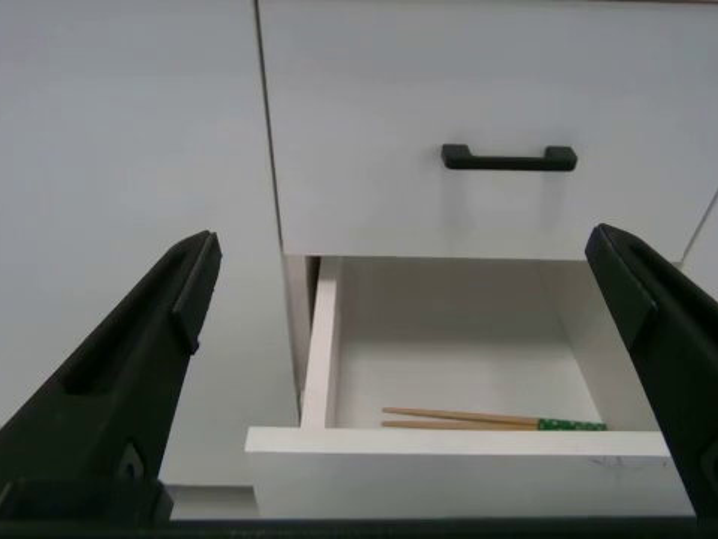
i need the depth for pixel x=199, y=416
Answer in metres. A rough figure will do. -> 0.57 m.
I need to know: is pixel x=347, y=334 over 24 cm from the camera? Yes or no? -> Yes.
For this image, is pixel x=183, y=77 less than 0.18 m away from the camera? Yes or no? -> No.
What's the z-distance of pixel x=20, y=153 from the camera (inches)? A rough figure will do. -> 15 in.
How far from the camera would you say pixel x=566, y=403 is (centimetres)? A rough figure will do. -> 53 cm.
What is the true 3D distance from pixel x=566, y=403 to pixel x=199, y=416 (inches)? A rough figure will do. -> 16 in.
